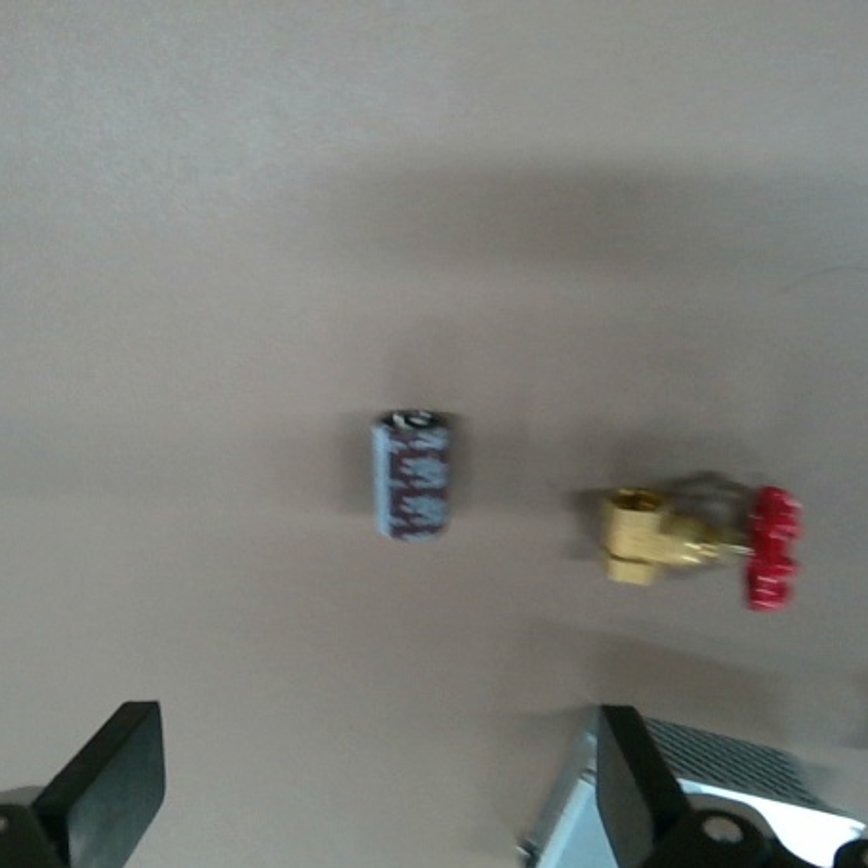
### Calculate the end-effector-frame translation, excluding approach, that aligns the gripper with the brass fitting at pixel <645, 538>.
Options: 4 inches left, 1 inch up | 4 inches left, 1 inch down | 4 inches right, 1 inch down | 4 inches right, 1 inch up
4 inches right, 1 inch up

### Calculate the end-effector-frame translation, excluding approach, that aligns the gripper with the red-handled valve at pixel <777, 514>.
Options: 6 inches right, 1 inch down | 6 inches left, 1 inch down | 6 inches left, 1 inch up | 6 inches right, 1 inch up
6 inches right, 1 inch up

### Quick one: depth of the electrolytic capacitor at pixel <409, 437>?
Options: 34 inches | 11 inches | 6 inches | 20 inches
11 inches

### In the direction the gripper is pointing, how far off is the red-handled valve at pixel <777, 514>?
Options: 3 inches | 5 inches | 9 inches
5 inches

